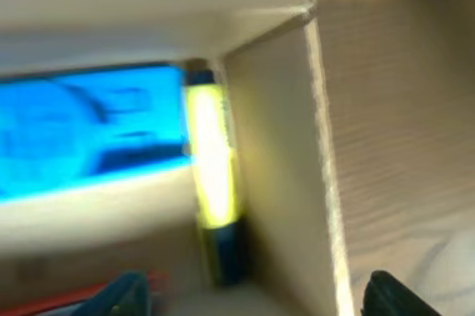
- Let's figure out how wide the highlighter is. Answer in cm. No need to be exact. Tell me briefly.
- roughly 2 cm
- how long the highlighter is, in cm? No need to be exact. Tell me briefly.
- About 12 cm.
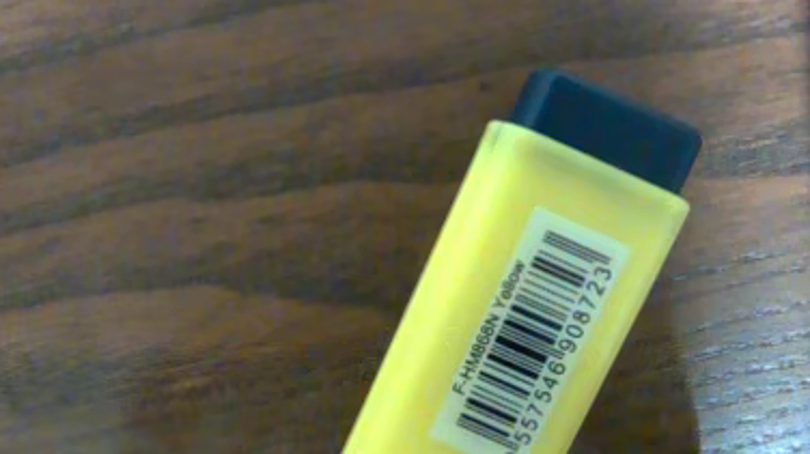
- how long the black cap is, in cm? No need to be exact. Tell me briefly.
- About 2 cm.
